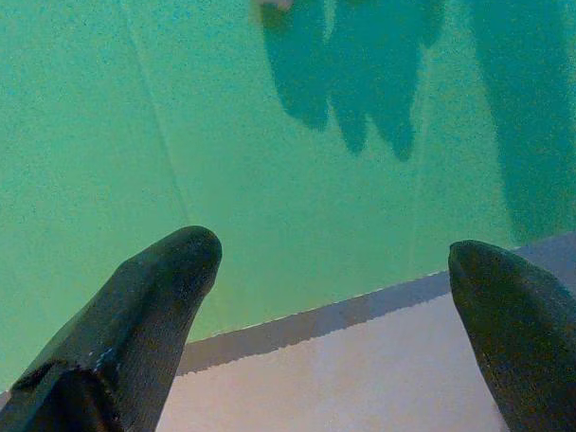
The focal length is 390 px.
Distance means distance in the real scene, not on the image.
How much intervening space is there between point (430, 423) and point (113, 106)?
0.430 metres

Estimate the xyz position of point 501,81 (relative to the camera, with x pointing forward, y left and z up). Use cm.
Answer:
(18.2, -10.3, 6.4)

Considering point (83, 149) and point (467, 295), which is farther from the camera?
point (83, 149)

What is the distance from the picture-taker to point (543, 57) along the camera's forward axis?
0.179 metres

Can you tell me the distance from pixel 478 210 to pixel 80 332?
221 millimetres

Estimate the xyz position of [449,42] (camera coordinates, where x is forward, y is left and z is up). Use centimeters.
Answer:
(16.6, -7.1, 7.6)

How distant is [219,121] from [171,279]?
10.1cm

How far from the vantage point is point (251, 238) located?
0.200 m

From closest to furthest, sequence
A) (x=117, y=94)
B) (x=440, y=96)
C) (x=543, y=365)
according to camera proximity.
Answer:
1. (x=543, y=365)
2. (x=117, y=94)
3. (x=440, y=96)

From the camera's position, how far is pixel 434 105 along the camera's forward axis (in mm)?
181

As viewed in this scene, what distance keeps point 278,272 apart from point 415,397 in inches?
9.52

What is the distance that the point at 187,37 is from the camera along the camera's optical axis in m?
0.143

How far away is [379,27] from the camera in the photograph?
6.16 inches

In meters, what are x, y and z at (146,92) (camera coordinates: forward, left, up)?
(0.150, 0.055, 0.048)

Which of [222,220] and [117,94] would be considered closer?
[117,94]

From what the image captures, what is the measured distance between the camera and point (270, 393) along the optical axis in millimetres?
302

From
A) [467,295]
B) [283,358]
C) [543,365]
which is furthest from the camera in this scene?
[283,358]

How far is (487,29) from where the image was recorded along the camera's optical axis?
0.166m

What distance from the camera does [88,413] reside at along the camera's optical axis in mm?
59

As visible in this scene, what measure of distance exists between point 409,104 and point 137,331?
6.18 inches

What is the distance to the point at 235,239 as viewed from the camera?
0.649 ft

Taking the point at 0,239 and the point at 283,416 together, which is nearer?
the point at 0,239

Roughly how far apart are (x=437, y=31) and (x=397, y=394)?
31.1cm
